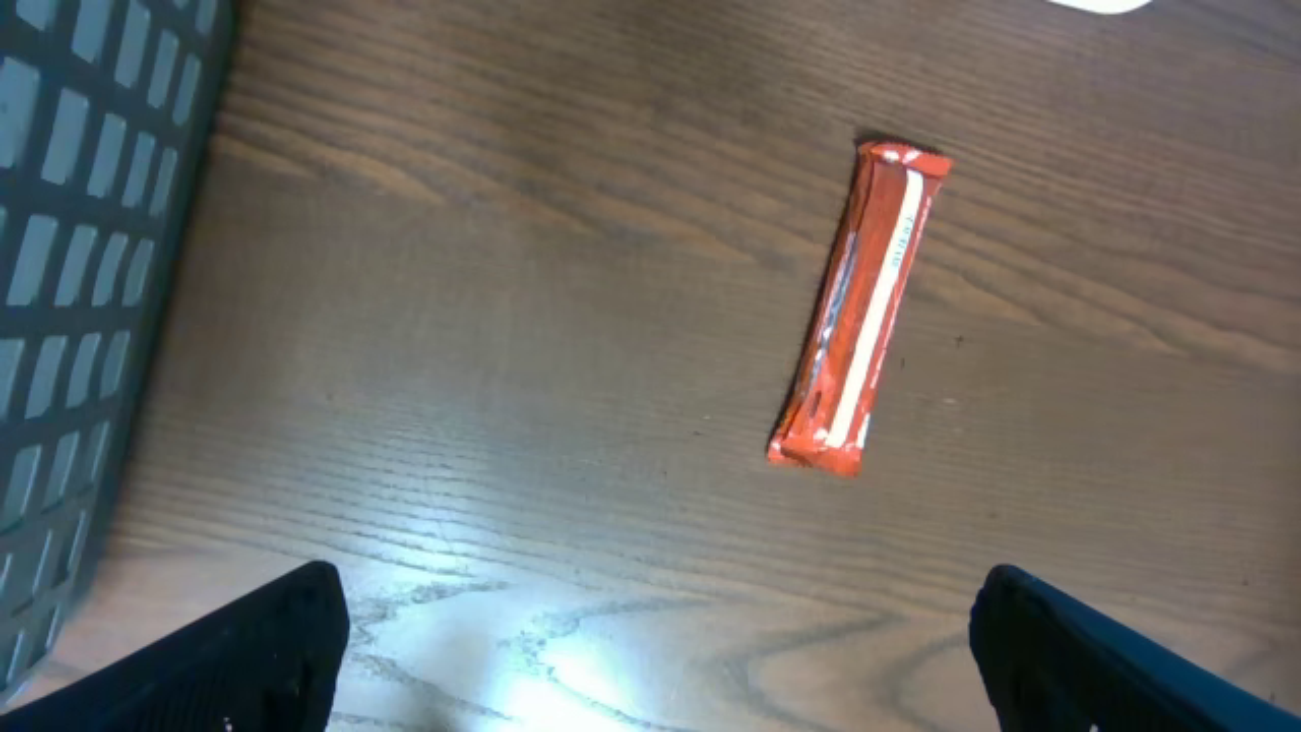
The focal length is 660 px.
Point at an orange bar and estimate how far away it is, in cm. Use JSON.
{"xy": [860, 306], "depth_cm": 34.4}
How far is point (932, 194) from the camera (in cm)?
35.2
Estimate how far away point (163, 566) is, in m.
0.305
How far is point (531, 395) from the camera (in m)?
0.334
